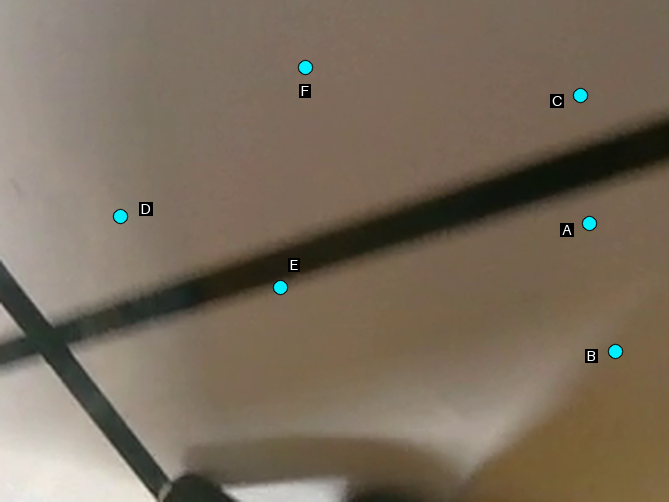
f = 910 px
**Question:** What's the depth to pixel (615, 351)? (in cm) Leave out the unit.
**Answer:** 7.7

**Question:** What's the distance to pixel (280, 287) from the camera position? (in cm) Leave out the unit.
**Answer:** 8.2

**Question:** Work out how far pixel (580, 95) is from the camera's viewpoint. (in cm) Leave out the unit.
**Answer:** 6.5

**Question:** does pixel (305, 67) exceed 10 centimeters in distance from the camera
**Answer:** no

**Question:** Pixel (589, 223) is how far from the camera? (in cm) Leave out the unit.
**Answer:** 7.1

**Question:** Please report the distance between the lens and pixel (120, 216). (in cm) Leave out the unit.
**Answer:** 8.2

